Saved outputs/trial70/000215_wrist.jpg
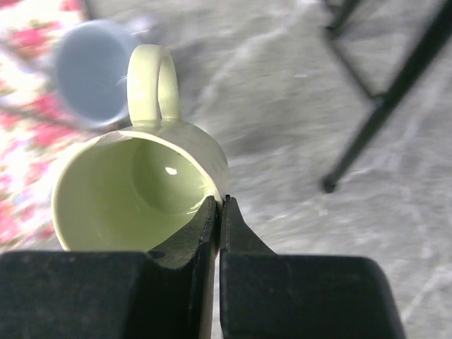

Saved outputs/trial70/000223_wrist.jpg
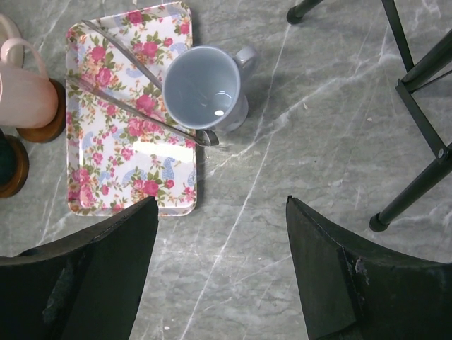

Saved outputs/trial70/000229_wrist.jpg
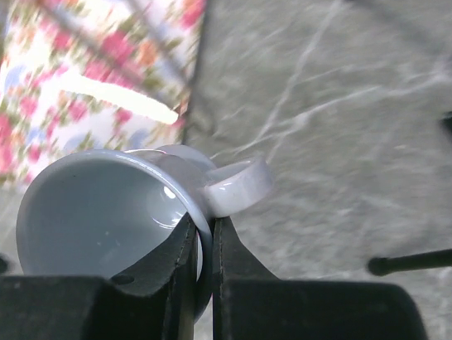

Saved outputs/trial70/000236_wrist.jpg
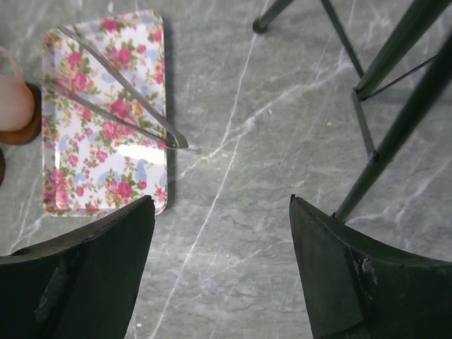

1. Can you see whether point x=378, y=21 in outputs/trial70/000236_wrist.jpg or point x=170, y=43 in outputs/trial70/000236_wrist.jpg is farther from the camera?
Point x=170, y=43 in outputs/trial70/000236_wrist.jpg
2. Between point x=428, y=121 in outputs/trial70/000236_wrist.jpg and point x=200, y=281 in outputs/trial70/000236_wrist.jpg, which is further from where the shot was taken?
Point x=200, y=281 in outputs/trial70/000236_wrist.jpg
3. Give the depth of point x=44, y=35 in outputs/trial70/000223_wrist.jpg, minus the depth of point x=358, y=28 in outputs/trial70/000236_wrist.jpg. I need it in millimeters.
117mm
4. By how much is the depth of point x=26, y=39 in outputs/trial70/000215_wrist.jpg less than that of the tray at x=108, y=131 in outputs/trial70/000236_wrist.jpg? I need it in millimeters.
92mm
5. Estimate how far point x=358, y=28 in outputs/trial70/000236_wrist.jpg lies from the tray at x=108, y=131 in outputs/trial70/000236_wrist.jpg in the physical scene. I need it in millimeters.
374mm
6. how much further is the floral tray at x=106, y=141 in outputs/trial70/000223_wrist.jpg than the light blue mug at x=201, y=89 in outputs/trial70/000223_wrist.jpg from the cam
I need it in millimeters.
102mm
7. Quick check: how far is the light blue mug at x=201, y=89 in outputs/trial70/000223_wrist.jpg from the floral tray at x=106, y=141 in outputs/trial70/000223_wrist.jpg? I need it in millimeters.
193mm
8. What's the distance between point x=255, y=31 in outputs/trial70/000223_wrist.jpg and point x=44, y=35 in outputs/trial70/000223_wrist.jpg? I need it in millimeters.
364mm
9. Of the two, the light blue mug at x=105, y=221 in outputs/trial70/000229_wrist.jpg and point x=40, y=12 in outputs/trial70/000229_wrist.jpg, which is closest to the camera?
The light blue mug at x=105, y=221 in outputs/trial70/000229_wrist.jpg
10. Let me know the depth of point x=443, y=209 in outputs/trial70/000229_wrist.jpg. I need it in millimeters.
331mm
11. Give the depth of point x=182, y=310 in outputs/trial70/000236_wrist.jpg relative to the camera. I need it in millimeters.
387mm
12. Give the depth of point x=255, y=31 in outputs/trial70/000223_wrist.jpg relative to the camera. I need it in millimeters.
369mm
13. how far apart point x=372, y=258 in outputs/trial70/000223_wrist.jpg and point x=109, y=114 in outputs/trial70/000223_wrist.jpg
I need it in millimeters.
428mm
